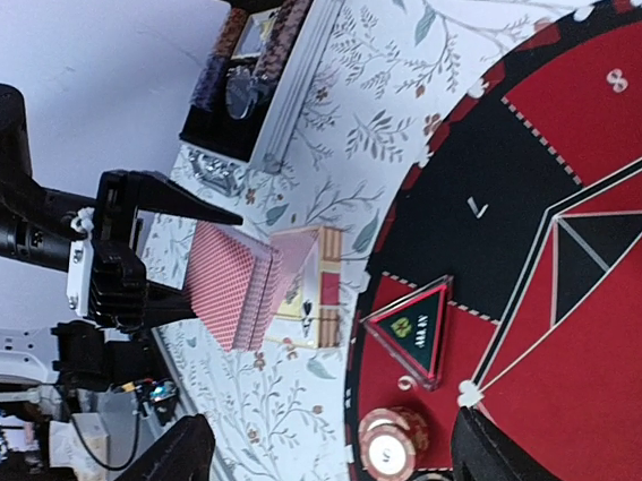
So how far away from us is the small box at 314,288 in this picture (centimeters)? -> 27.6 cm
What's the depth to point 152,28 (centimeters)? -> 48.4 cm
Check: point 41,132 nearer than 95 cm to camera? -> yes
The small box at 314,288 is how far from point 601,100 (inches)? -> 8.9 in
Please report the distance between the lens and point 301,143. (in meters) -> 0.344 m
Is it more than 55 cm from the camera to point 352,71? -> no
